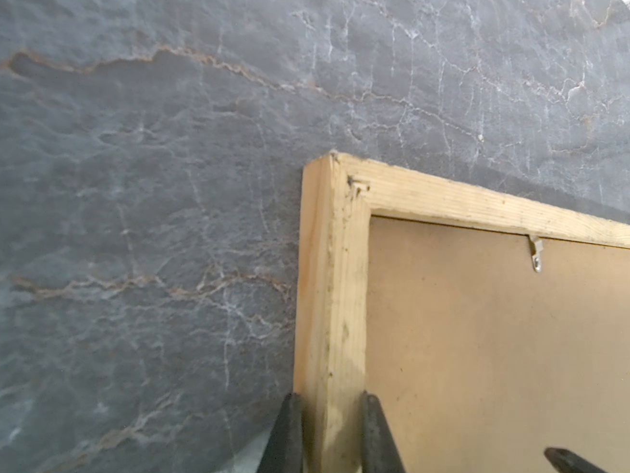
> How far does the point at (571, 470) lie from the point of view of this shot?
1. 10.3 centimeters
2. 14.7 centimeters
1
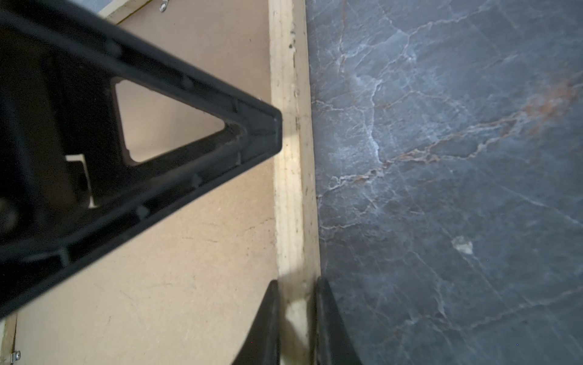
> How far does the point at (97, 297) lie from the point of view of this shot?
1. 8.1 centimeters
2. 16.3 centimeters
2
